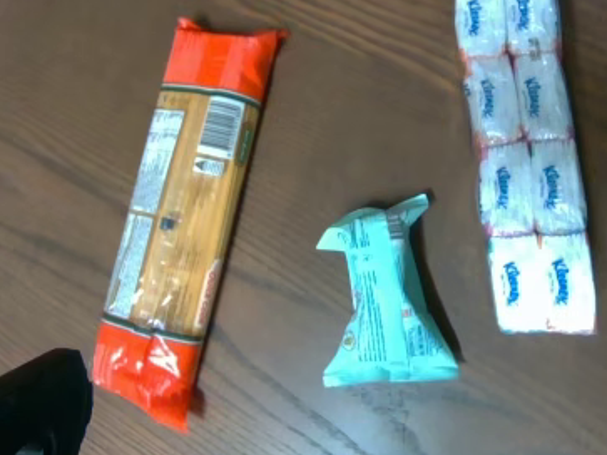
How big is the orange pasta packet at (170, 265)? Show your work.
Actual size ≈ 27.8 cm
Opposite edges: (136, 404), (229, 34)
Apparent size = √((229 - 136)² + (404 - 34)²) = 382 px
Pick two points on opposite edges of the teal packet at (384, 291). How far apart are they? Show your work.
Actual size ≈ 11.1 cm
Opposite edges: (380, 209), (390, 381)
Apparent size = √((390 - 380)² + (381 - 209)²) = 172 px
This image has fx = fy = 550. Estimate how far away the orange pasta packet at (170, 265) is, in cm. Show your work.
Depth = focal length × actual size / apparent size = 550 × 27.8 / 382 = 40.0 cm
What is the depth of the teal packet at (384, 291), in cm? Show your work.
Depth = focal length × actual size / apparent size = 550 × 11.1 / 172 = 35.5 cm
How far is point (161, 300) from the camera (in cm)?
39.0
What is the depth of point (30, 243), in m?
0.468
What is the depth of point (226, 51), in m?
0.411
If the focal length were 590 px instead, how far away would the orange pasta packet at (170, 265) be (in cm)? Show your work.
Depth = focal length × actual size / apparent size = 590 × 27.8 / 382 = 42.9 cm
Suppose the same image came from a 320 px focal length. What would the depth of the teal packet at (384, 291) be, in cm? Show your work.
Depth = focal length × actual size / apparent size = 320 × 11.1 / 172 = 20.7 cm
